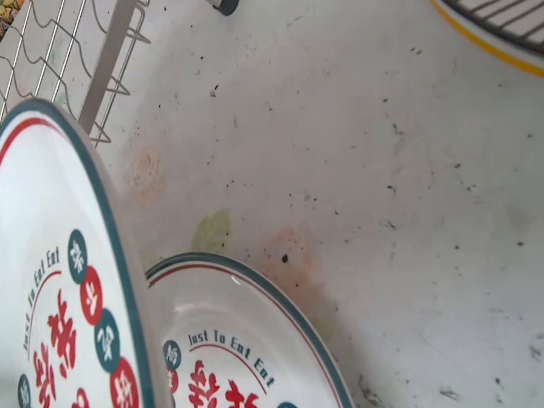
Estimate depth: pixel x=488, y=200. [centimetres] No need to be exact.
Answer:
About 19 centimetres.
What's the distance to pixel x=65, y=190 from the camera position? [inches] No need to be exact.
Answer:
About 5 inches.
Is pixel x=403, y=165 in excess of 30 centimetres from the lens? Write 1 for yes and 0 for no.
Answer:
0
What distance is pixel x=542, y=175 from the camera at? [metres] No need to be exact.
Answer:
About 0.19 metres.
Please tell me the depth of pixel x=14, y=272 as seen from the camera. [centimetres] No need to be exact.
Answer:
About 17 centimetres.
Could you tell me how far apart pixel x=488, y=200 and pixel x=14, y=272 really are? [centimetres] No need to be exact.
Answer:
About 21 centimetres.
